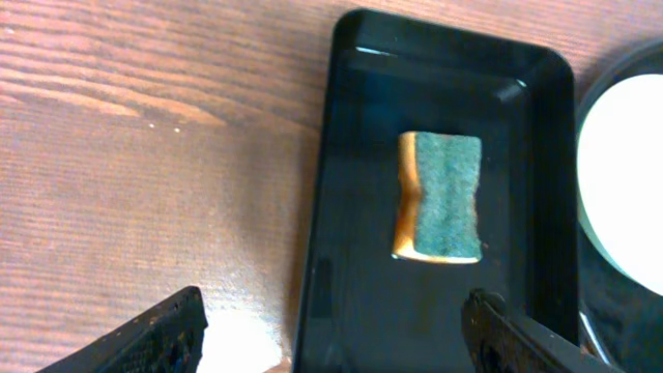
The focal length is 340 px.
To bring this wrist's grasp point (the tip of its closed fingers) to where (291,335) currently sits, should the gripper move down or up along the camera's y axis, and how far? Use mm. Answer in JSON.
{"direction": "down", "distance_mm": 66}

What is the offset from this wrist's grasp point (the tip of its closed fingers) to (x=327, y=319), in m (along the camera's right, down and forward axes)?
(-0.004, 0.057, 0.135)

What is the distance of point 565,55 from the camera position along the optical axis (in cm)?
30.5

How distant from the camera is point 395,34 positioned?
0.251m

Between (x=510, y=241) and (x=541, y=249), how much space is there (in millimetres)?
22

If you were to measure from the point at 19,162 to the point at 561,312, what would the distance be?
14.86 inches

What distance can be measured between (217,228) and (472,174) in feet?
0.595

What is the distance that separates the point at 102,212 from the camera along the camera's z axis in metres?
0.221

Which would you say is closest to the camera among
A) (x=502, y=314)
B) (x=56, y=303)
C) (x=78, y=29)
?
(x=502, y=314)

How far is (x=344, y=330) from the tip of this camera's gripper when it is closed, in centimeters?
15.0

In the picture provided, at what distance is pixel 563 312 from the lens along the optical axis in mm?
229

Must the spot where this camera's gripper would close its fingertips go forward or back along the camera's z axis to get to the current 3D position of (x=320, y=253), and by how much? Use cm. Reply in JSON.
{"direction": "forward", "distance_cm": 14.2}

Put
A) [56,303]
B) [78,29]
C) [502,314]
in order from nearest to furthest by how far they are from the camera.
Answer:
[502,314] < [56,303] < [78,29]

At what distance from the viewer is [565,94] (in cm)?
25.2

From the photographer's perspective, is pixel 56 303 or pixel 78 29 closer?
pixel 56 303

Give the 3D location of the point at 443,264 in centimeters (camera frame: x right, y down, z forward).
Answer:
(8.1, 5.8, 25.0)

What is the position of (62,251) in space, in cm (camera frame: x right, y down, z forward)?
(-17.5, 4.1, 21.3)

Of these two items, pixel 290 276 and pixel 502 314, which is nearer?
pixel 502 314

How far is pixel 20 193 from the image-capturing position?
0.215m

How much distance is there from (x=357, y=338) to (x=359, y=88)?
184mm

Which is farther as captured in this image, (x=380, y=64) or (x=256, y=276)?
(x=380, y=64)

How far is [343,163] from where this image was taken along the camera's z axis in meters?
0.251

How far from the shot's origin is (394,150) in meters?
0.259

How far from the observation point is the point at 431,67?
275mm

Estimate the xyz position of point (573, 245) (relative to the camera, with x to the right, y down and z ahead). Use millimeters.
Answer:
(165, 40, 230)

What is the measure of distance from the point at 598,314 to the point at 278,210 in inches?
10.33

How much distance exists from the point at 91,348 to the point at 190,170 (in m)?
0.188
